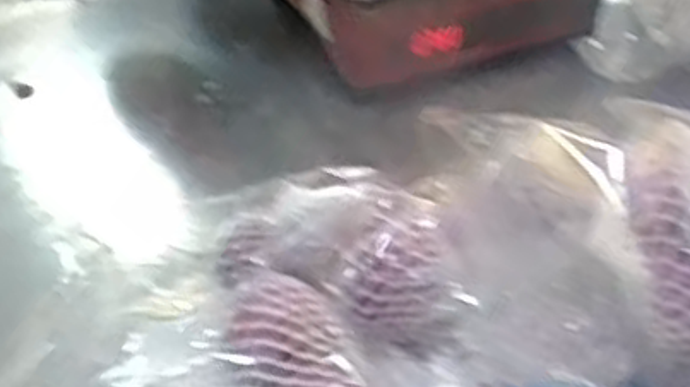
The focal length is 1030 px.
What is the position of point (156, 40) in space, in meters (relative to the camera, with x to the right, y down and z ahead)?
(-0.213, -0.174, 1.157)

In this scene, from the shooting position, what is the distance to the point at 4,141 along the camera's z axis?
103.2 cm

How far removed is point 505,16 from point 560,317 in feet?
1.53

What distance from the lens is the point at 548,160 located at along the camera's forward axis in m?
0.65

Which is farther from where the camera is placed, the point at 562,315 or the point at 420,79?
the point at 420,79

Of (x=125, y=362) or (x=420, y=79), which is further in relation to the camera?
(x=420, y=79)

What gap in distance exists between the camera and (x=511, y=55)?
107.3 cm

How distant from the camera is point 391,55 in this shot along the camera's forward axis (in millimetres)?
1114

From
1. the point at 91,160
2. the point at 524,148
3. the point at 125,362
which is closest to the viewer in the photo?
the point at 524,148

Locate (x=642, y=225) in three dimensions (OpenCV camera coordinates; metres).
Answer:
(0.199, 0.021, 0.691)

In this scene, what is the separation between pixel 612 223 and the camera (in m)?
0.64

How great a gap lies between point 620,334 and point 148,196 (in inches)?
18.67

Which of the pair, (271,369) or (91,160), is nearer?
(271,369)

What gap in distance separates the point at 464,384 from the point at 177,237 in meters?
0.29

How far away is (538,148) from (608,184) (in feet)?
0.16

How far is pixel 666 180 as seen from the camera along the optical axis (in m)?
0.68

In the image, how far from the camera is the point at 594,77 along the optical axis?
3.371ft

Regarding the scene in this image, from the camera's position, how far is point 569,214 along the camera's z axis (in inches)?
25.70

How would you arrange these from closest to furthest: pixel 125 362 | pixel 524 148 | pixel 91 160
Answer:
pixel 524 148, pixel 125 362, pixel 91 160

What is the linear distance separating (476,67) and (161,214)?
15.49 inches

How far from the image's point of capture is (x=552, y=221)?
0.66 meters

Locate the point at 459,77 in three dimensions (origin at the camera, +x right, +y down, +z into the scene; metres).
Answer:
(0.122, -0.124, 1.101)

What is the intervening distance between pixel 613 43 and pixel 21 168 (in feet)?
1.94
